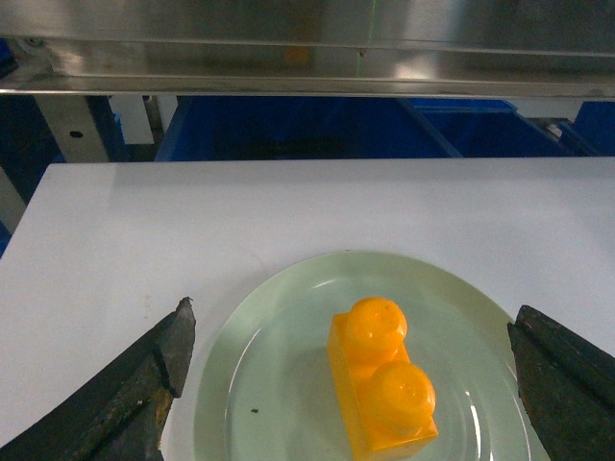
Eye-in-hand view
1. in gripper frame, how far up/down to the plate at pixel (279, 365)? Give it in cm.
down by 9.3
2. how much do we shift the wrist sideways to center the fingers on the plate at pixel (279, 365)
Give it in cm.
left by 3.0
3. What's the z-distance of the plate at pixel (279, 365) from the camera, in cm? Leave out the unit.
20.9
